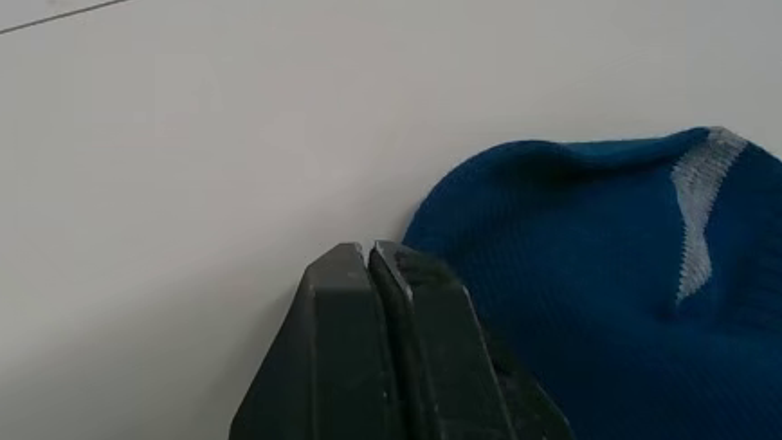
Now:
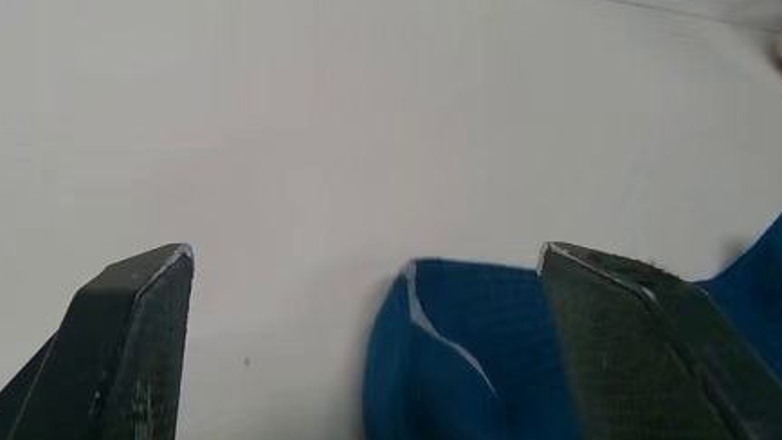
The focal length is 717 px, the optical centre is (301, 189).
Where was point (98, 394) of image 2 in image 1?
on the gripper
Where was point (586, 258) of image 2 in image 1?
on the gripper
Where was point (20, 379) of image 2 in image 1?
on the gripper
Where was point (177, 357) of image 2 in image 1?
on the gripper
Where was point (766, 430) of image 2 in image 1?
on the gripper
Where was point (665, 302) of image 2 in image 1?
on the gripper
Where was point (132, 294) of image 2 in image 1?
on the gripper
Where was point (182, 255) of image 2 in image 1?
on the gripper
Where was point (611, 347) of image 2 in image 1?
on the gripper
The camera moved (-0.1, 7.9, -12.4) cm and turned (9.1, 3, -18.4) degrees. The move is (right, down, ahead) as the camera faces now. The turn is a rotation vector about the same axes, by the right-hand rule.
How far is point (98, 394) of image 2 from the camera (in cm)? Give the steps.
Same point in image 1: it moves with the camera, so can't triangulate
Depth ≈ 6.2 cm
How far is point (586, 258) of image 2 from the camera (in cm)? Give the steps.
Same point in image 1: it moves with the camera, so can't triangulate
Depth ≈ 8.8 cm
